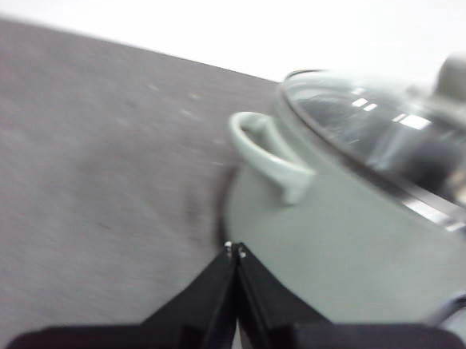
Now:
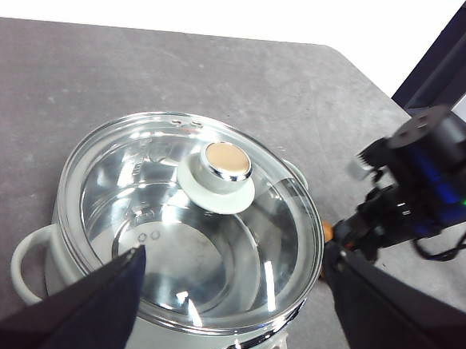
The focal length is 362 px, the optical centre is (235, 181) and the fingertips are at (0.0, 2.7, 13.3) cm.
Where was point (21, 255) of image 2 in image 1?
[241, 121]
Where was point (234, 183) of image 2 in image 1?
out of view
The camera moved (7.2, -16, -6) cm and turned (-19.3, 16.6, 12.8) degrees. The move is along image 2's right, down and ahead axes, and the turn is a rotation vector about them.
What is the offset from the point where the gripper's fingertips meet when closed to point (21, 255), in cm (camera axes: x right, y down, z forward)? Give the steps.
Match in image 1: (241, 121)
Lens distortion: small
With the camera's turn undone = (241, 121) rotated by (19.3, -16.6, -12.8) degrees = (96, -10)
Parallax in y = -10 - 255 = -265 px
Pixels from centre = -10 - 181 = -191 px
Depth = (focal length * move down - pixels from centre * move ahead) / parallax = (362 * (-16) - (-191) * (-6)) / (-265) = (-5792 - 1146) / (-265) = -6938 / (-265) = 26.2 cm
Right of the camera ~ -15.3 cm
Down from the camera ~ 5.3 cm
From the fingertips = (right, down, depth) - fingertips = (-15.3, 5.3, 26.2) - (0.0, 2.7, 13.3) = (-15.3, 2.6, 12.9) cm
Would closing now pinch that exact spot? no
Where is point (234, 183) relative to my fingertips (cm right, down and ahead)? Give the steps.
Match in image 1: out of view, so can't triangulate
Estimated depth ~ 28.6 cm
Right of the camera = (x - centre x) * depth / focal length = (234 - 235) * 28.6 / 362 = -0.1 cm
Down from the camera = (y - centre y) * depth / focal length = (183 - 181) * 28.6 / 362 = 0.2 cm
From the fingertips = (right, down, depth) - fingertips = (-0.1, 0.2, 28.6) - (0.0, 2.7, 13.3) = (-0.1, -2.5, 15.3) cm
Would closing now pinch that exact spot? no
